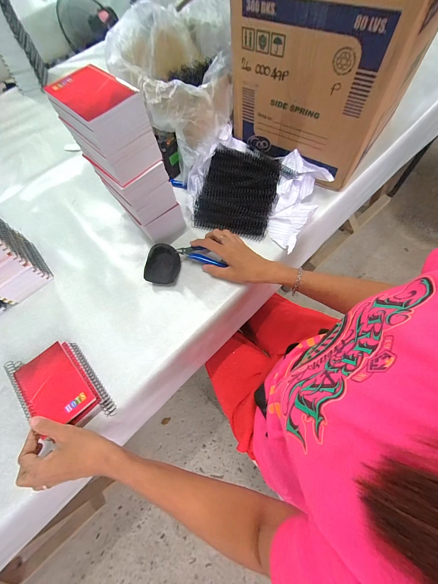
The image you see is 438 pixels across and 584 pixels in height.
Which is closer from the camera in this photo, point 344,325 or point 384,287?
point 344,325

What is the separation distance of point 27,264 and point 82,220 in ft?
0.56

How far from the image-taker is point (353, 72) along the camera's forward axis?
35.4 centimetres

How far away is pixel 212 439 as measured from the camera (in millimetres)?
1029

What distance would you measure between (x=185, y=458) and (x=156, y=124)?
45.32 inches

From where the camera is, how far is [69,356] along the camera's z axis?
0.40 m

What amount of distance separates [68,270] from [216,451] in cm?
91.6

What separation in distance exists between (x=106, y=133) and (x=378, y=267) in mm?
1343

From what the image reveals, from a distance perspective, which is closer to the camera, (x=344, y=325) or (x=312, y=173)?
(x=344, y=325)

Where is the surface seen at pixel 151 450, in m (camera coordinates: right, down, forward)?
(-0.282, 0.661, 1.015)

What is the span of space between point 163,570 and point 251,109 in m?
1.42

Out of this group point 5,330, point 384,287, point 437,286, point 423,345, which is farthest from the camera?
point 5,330

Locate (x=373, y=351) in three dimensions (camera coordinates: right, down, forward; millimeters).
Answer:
(150, 57, 236)

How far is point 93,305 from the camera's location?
0.47 meters

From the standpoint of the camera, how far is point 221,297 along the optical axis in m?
0.46

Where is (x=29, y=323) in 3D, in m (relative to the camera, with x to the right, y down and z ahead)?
(-0.362, 0.061, 0.462)

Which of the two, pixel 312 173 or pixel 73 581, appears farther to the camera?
pixel 73 581

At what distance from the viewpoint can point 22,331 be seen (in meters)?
0.46

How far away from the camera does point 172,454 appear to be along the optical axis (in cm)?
101.1

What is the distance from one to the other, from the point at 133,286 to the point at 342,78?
1.607 ft

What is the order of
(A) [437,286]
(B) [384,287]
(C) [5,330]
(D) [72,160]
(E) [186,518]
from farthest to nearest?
(D) [72,160], (C) [5,330], (B) [384,287], (E) [186,518], (A) [437,286]

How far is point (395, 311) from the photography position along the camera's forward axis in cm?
24.9

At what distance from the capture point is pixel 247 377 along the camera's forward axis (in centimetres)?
54.0
